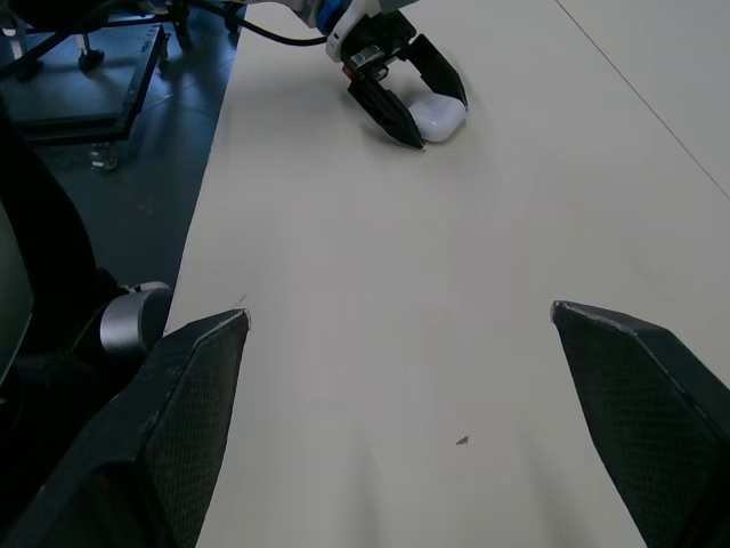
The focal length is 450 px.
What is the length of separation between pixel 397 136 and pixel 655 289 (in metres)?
0.22

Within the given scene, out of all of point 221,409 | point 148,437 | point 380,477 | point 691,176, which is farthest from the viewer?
point 691,176

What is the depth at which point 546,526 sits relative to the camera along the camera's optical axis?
7.32 inches

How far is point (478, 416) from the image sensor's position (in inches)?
8.86

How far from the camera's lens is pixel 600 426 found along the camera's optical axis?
8.5 centimetres

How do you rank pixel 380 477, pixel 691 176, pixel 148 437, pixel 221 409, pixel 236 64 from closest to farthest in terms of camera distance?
pixel 148 437, pixel 221 409, pixel 380 477, pixel 691 176, pixel 236 64

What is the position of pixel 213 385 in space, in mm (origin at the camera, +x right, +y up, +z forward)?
(-27, -19, 79)

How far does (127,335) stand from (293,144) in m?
0.23

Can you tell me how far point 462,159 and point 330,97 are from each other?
5.82 inches

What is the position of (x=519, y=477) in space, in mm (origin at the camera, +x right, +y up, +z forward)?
(69, -92, 203)

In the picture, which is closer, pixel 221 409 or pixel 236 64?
pixel 221 409

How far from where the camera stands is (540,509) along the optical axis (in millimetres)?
191

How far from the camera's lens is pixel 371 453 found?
0.22m

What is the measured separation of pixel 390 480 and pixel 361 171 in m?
0.23

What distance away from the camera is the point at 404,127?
35.5 cm

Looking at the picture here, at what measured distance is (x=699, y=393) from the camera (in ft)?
0.20

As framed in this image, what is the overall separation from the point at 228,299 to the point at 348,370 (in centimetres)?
9.4

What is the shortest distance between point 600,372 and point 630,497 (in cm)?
2.1

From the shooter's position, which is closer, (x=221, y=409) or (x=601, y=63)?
(x=221, y=409)

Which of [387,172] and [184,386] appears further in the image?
[387,172]

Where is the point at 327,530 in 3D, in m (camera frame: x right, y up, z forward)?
(-0.018, -0.113, 0.197)

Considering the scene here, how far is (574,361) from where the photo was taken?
0.313 ft

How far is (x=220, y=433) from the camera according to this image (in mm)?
82
